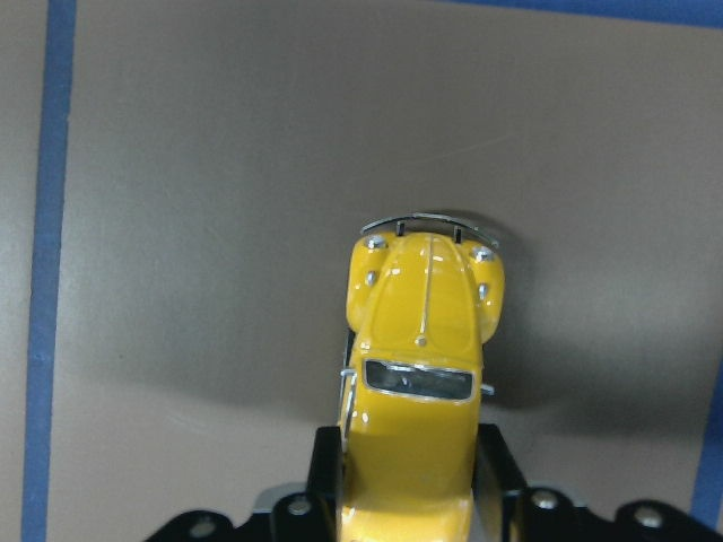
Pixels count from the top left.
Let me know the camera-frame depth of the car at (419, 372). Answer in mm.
141mm.
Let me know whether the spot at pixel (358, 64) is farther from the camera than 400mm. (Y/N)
N.
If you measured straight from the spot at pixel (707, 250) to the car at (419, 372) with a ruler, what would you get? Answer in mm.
111mm.
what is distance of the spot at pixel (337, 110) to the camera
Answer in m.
0.177m.
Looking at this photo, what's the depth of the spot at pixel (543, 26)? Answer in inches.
6.7in.
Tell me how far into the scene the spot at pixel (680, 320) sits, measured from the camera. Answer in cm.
17.7cm.
